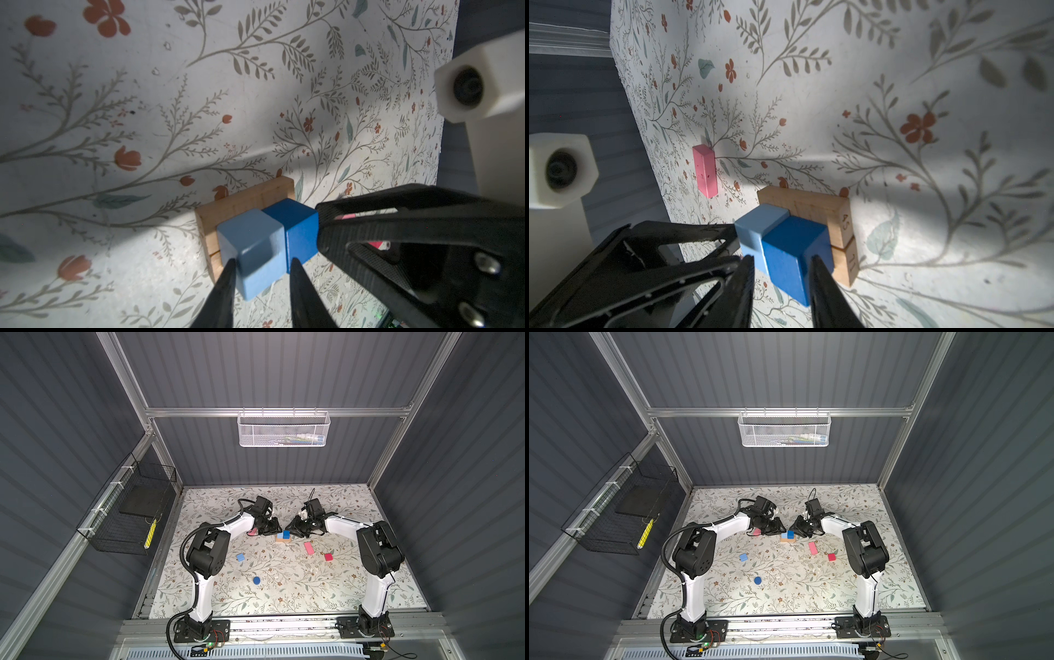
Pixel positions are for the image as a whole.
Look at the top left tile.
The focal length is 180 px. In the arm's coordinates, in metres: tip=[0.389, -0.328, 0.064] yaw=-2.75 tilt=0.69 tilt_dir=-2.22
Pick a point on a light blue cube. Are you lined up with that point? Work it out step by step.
Light blue cube: at (253, 246)
Going straight down, the gripper lands at: (258, 267)
Error right in the picture ≈ -0.003 m
Error up in the picture ≈ 0.011 m
Picture right, in the arm's axes = (cos(yaw), sin(yaw)) = (cos(-2.75), sin(-2.75)) = (-0.924, -0.382)
Picture up, in the arm's axes = (-sin(yaw), cos(yaw)) = (0.382, -0.924)
Move = error right · picture right + error up · picture up = -0.003 · (-0.924, -0.382) + 0.011 · (0.382, -0.924) = (0.007, -0.009) m
Goal = tip + move = (0.389, -0.328) + (0.007, -0.009) = (0.396, -0.337) m
Distance to move = √(0.007² + (-0.009)²) = 0.011 m
Lined up (within 0.02 m)? 0.011 < 0.02, so yes
